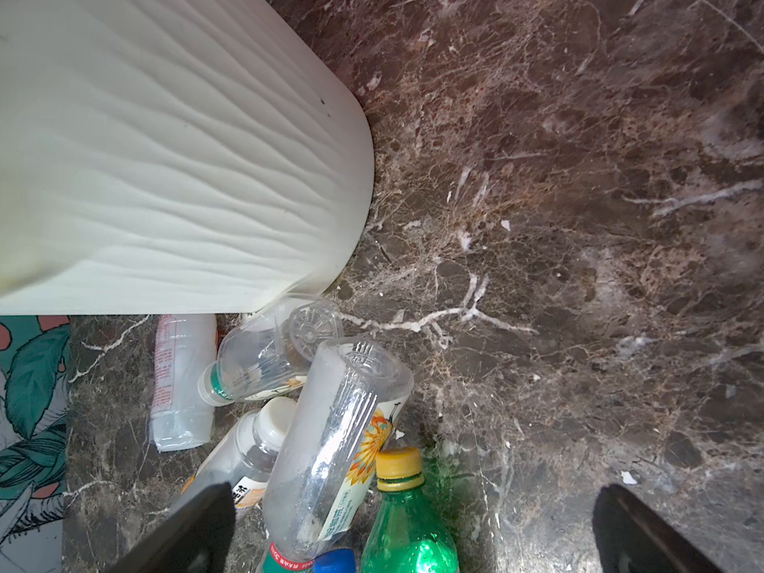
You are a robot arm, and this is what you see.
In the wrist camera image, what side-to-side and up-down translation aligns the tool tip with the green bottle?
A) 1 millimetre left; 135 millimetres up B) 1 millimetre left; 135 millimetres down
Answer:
B
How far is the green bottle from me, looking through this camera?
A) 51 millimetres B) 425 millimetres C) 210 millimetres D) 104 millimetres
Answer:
C
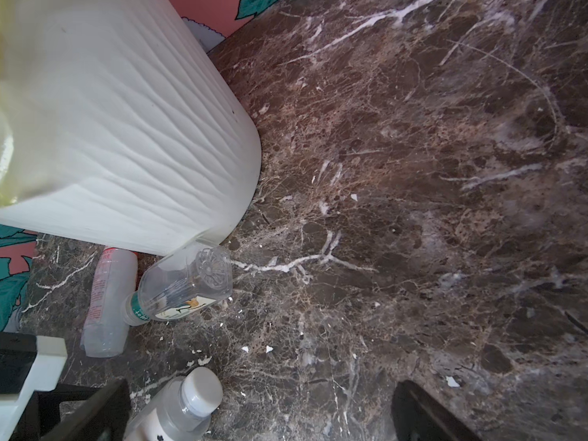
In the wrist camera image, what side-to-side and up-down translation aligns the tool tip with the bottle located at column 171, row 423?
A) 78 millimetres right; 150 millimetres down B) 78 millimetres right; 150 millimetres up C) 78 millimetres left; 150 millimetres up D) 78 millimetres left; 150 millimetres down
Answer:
D
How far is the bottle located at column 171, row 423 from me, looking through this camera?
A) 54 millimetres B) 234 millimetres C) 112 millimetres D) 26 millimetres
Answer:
B
